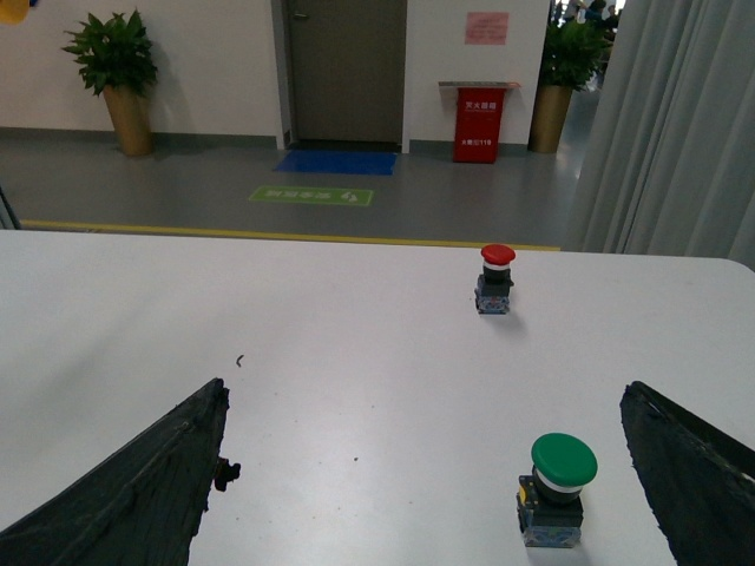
Question: For lining up with the green-capped button at (555, 484), which lateral direction is correct for the gripper?
Answer: right

Question: Is the gripper currently left of the red-capped button at (496, 280)? True or false?
Answer: true

Question: Camera-relative depth: does the red-capped button at (496, 280) move closer or farther to get to the green-capped button at (555, 484)?
Answer: closer

Question: In the frame, which way do you look from the green-capped button at (555, 484) to find the red-capped button at (496, 280): down or up?
Answer: up

